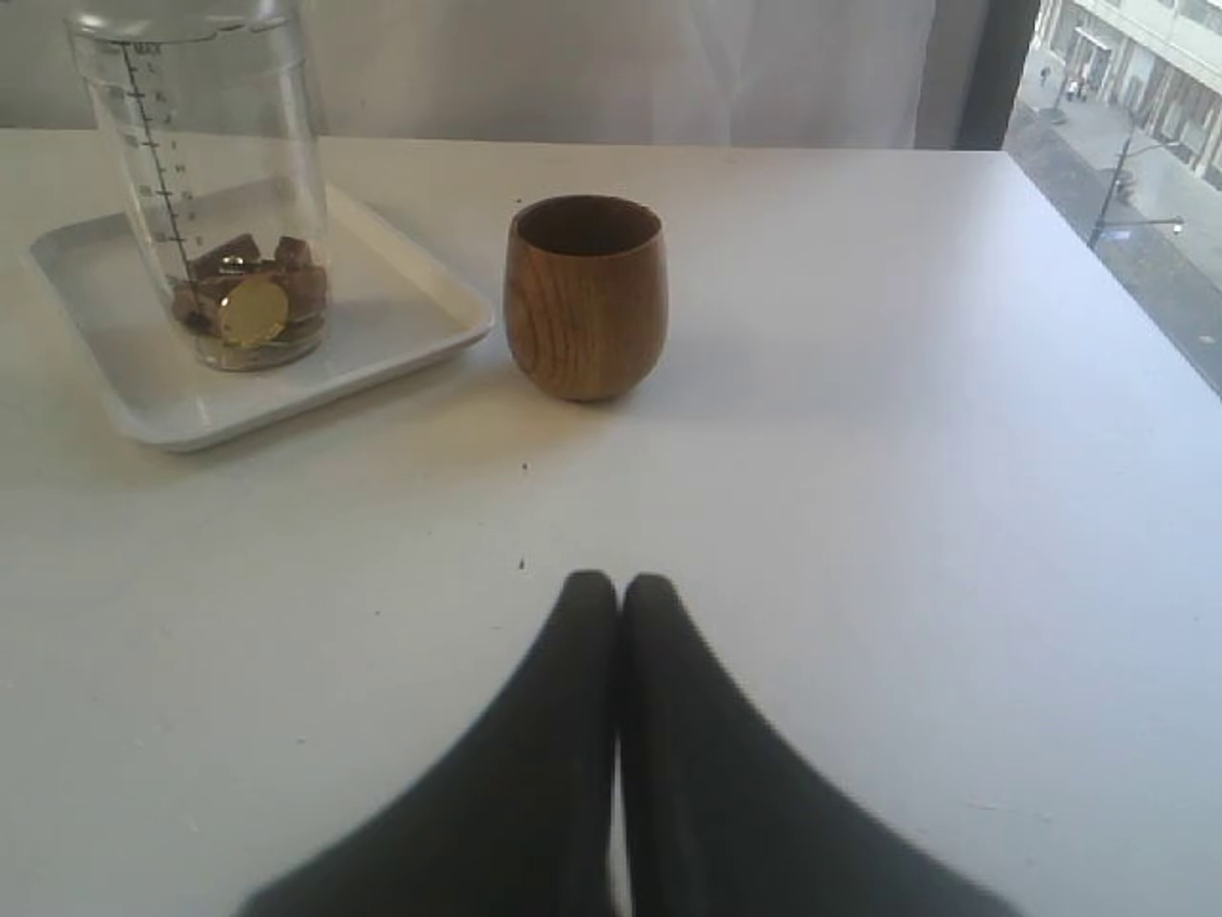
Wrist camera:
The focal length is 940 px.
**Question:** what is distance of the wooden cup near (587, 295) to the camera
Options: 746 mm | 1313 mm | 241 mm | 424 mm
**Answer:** 424 mm

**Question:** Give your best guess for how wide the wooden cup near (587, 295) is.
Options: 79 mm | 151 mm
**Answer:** 79 mm

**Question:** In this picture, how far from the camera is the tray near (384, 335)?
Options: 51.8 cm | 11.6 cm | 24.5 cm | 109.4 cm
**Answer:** 51.8 cm

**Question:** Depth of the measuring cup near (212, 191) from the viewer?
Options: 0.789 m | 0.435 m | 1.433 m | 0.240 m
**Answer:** 0.435 m

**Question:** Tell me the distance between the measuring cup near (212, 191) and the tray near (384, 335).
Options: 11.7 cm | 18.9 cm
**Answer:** 11.7 cm

